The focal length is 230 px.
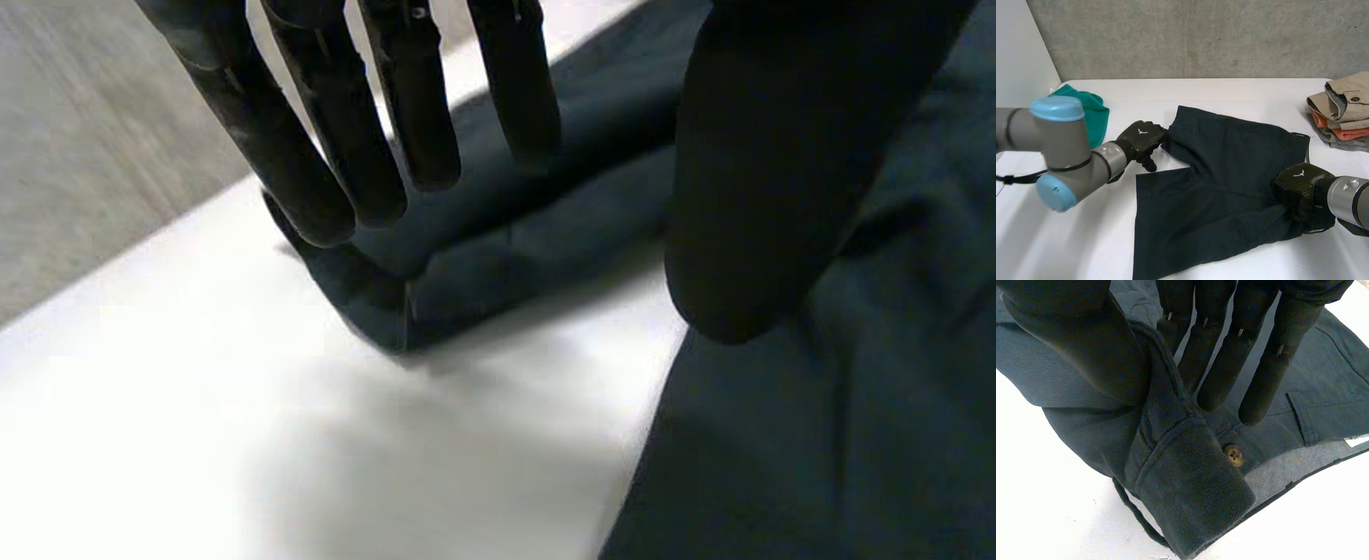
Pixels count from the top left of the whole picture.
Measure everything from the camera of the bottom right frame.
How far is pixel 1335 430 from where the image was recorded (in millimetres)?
233

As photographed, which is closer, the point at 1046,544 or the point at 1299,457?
the point at 1046,544

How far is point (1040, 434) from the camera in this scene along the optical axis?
0.184 m

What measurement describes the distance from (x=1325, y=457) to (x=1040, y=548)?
0.250m

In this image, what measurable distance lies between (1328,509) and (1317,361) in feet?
0.561

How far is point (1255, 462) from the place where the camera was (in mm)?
188

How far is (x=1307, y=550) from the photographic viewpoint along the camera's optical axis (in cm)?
19.3

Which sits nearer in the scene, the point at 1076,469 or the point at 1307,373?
the point at 1076,469

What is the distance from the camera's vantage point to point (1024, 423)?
0.606 feet

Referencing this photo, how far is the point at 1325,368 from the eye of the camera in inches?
10.82

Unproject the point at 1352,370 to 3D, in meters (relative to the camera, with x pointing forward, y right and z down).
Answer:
(0.285, 0.215, -0.060)

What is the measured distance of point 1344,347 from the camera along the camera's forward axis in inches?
11.94

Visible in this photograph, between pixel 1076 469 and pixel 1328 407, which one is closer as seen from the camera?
pixel 1076 469

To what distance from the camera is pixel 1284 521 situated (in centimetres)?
19.8

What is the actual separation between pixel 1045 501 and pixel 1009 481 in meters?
0.031

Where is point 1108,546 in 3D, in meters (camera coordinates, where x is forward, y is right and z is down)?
(0.164, -0.052, 0.092)

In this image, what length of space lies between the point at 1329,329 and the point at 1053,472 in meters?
0.373
